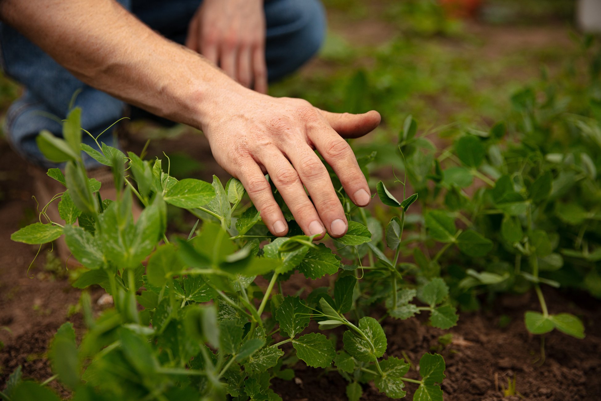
Tell me if the serrated leaf located at (37,234) is nearer to the camera than 300 millimeters.
Answer:
no
Need depth of the green leaf located at (65,356) from the camera. Give it in mm.
Answer:
425 millimeters
Give the depth of pixel (334,210) relative to the camera. Give it in mm.
Answer:
601 millimeters
From this vantage point, how far off is pixel (327,265) in mm?
Answer:
561 millimeters
Work out how far pixel (427,268) is from the camera's viewpoint. Give it in mm.
Answer:
758 millimeters
What is the distance between the green leaf located at (65,356) and pixel (190,67), measured point to point in mm?
Answer:
415 millimeters
I want to know how far pixel (190,67) is from the camera. Give it in mm.
Answer:
733 millimeters
